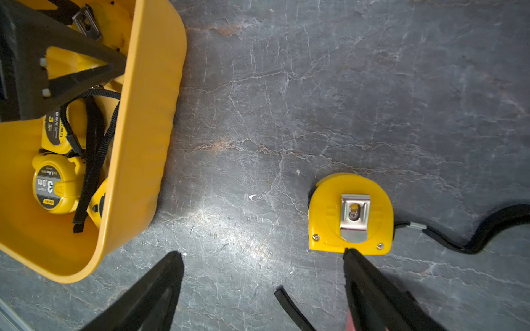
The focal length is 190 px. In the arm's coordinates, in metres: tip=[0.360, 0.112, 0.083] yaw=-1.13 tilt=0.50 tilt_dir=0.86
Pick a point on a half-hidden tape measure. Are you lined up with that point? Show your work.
Half-hidden tape measure: at (350, 205)
Going straight down, the gripper lands at: (280, 219)
Gap right in the image ≈ 0.053 m
Gap up in the image ≈ 0.021 m
Image right, in the arm's axes = (cos(yaw), sin(yaw)) = (cos(-1.13), sin(-1.13)) = (0.427, -0.904)
Image up, in the arm's axes = (-sin(yaw), cos(yaw)) = (0.904, 0.427)
Move = gap right × image right + gap up × image up = 0.053 × (0.427, -0.904) + 0.021 × (0.904, 0.427) = (0.042, -0.039) m
Target = tip + move = (0.360, 0.112) + (0.042, -0.039) = (0.402, 0.073) m
Distance to move = √(0.042² + (-0.039)²) = 0.057 m
Lined up (within 0.02 m)? 0.057 ≥ 0.02, so no
